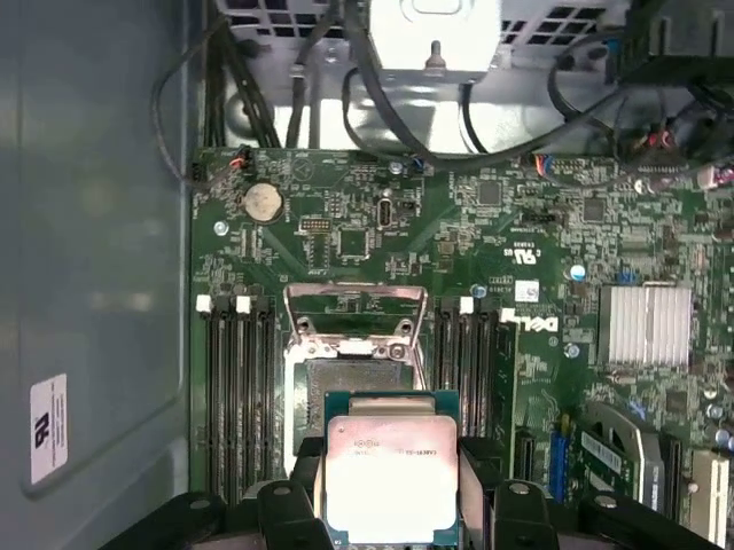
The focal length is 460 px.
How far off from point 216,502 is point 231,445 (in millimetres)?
160

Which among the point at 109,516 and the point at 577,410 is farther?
the point at 577,410

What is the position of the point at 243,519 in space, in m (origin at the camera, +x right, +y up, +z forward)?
(-0.027, -0.054, 0.102)

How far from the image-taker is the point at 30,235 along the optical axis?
0.13 metres

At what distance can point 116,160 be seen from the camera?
0.18m

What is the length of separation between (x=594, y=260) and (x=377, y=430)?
17.2 cm

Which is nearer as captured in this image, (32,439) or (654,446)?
(32,439)

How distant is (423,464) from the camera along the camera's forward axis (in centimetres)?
14.9

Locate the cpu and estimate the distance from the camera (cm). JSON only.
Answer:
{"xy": [392, 476], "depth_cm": 14.9}

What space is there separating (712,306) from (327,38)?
265 mm

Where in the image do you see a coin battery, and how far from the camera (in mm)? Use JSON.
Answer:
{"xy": [264, 201], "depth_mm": 244}

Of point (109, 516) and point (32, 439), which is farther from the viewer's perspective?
point (109, 516)

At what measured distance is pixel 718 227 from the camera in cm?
25.2

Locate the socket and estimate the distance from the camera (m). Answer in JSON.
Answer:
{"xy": [354, 367], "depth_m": 0.249}

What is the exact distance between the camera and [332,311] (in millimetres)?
252

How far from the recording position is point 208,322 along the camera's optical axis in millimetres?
247

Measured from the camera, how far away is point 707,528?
248 mm

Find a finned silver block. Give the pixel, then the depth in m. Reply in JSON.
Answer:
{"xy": [648, 327], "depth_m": 0.244}

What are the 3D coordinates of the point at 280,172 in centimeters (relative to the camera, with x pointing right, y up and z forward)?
(-4.7, 6.0, 25.0)

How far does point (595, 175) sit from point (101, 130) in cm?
24.1

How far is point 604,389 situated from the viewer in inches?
10.05
